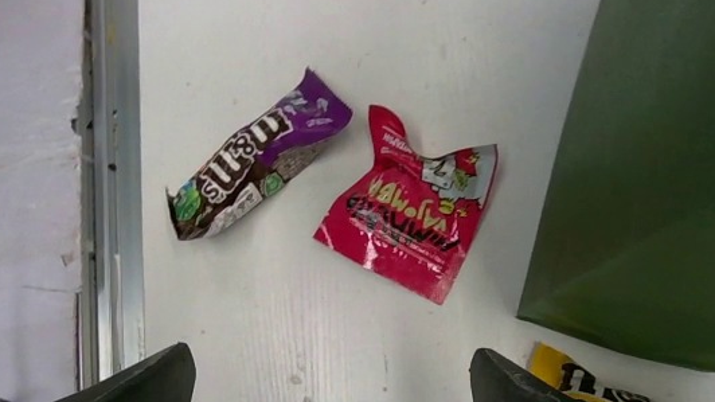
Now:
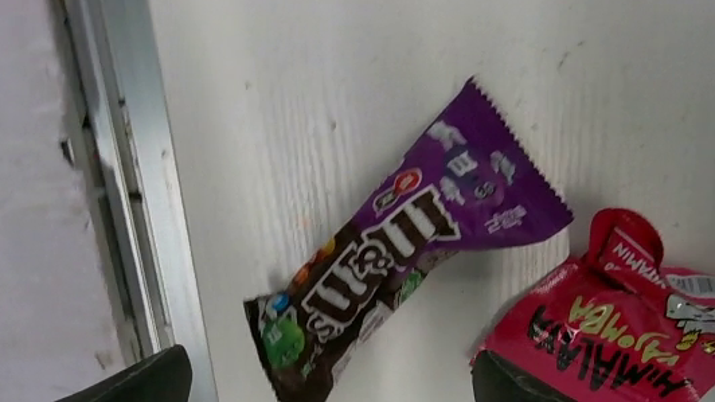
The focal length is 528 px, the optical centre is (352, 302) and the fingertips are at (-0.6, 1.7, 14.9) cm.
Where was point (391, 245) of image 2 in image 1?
[254, 136]
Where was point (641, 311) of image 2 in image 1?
[412, 184]
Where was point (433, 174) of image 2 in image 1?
[281, 105]
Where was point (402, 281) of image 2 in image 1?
[265, 171]
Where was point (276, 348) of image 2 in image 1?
[181, 208]
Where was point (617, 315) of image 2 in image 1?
[399, 190]
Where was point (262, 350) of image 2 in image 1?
[173, 212]
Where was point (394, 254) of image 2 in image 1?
[256, 142]
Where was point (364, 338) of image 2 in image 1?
[239, 205]
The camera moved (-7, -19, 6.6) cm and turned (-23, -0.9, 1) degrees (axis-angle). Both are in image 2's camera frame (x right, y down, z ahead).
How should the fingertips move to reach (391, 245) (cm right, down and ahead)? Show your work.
In image 1: (254, 136)
Lens distortion: small
Without the rotation = (254, 136) rotated by (23, 0.9, -1) degrees = (233, -145)
Parallax in y = -145 - 245 = -390 px
Pixels from centre = -145 - 302 = -447 px
Depth = (focal length * move down - pixels from centre * move ahead) / parallax = (528 * (-19) - (-447) * 6.6) / (-390) = (-10032 - (-2950.2)) / (-390) = -7081.8 / (-390) = 18.2 cm
Right of the camera = (x - centre x) * depth / focal length = (391 - 352) * 18.2 / 528 = 1.3 cm
Down from the camera = (y - centre y) * depth / focal length = (245 - 302) * 18.2 / 528 = -2.0 cm
From the fingertips = (right, down, depth) - fingertips = (1.3, -2.0, 18.2) - (-0.6, 1.7, 14.9) = (1.9, -3.7, 3.3) cm
Between the fingers? no
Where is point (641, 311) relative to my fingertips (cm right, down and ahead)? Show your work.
In image 1: (412, 184)
Lens distortion: small
Without the rotation = (412, 184) rotated by (23, 0.9, -1) degrees = (429, -78)
Parallax in y = -78 - 311 = -389 px
Pixels from centre = -78 - 302 = -380 px
Depth = (focal length * move down - pixels from centre * move ahead) / parallax = (528 * (-19) - (-380) * 6.6) / (-389) = (-10032 - (-2508)) / (-389) = -7524 / (-389) = 19.3 cm
Right of the camera = (x - centre x) * depth / focal length = (641 - 352) * 19.3 / 528 = 10.6 cm
Down from the camera = (y - centre y) * depth / focal length = (311 - 302) * 19.3 / 528 = 0.3 cm
From the fingertips = (right, down, depth) - fingertips = (10.6, 0.3, 19.3) - (-0.6, 1.7, 14.9) = (11.2, -1.4, 4.4) cm
Between the fingers? no
